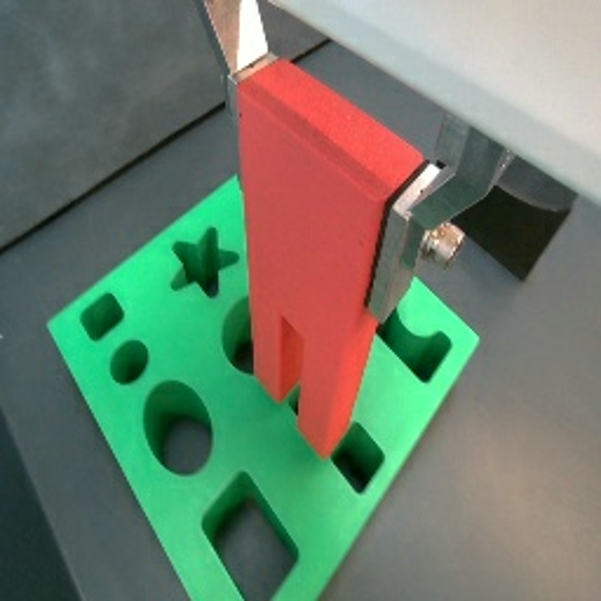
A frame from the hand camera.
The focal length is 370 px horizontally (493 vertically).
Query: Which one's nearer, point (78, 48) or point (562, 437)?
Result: In this photo, of point (78, 48) and point (562, 437), the one closer to the camera is point (562, 437).
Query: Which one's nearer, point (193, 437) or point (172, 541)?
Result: In this photo, of point (193, 437) and point (172, 541), the one closer to the camera is point (172, 541).
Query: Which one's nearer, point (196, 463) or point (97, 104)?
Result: In this photo, of point (196, 463) and point (97, 104), the one closer to the camera is point (196, 463).
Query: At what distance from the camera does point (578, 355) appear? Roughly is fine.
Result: Along the camera's viewing axis, point (578, 355) is 323 millimetres out.
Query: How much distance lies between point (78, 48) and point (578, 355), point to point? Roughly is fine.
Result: The distance from point (78, 48) to point (578, 355) is 527 millimetres.
